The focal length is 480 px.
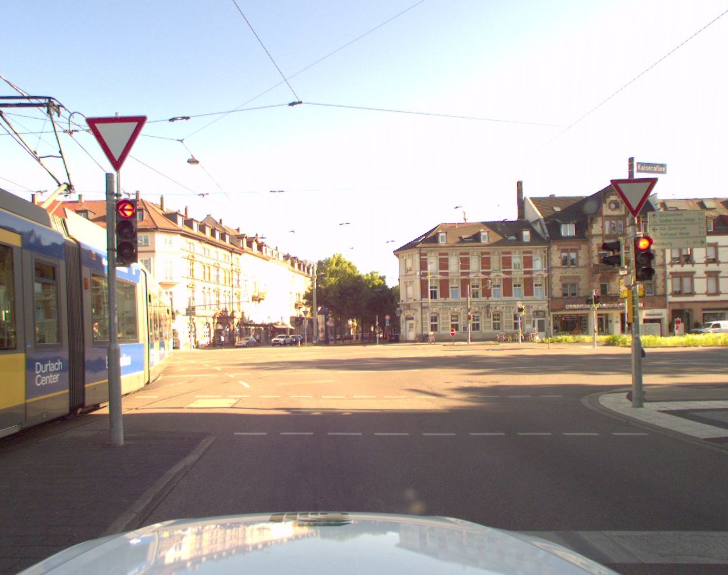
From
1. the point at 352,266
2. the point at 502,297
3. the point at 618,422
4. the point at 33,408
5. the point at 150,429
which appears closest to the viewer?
the point at 33,408

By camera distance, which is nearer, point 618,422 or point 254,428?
point 254,428

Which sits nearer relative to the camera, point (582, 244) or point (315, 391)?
point (315, 391)

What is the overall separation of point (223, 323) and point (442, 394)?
61.6 m

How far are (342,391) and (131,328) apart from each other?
4979mm

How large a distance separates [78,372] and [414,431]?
205 inches

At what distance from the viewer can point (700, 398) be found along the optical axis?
33.0ft

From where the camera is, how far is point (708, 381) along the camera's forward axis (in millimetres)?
13976

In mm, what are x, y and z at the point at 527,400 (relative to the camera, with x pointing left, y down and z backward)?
(-3316, 2358, -10457)

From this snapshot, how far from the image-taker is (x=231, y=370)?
1732 centimetres

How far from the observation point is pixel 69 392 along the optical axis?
6.68 m

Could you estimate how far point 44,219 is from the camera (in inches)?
267

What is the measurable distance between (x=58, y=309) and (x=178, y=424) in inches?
96.2

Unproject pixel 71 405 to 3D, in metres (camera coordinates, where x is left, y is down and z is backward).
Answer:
(4.42, 1.74, -6.67)

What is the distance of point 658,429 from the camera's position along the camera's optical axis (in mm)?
7665

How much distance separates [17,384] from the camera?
5.39 meters

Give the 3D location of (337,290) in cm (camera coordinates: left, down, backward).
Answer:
(402, 58, -6677)

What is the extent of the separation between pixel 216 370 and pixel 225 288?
2150 inches

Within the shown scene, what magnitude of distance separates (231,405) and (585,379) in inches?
407

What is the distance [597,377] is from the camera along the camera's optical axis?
48.6 feet

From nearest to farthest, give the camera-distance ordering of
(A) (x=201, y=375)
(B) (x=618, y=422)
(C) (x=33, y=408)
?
1. (C) (x=33, y=408)
2. (B) (x=618, y=422)
3. (A) (x=201, y=375)

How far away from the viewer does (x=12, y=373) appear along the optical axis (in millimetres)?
5266

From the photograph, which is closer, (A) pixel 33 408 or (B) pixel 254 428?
(A) pixel 33 408
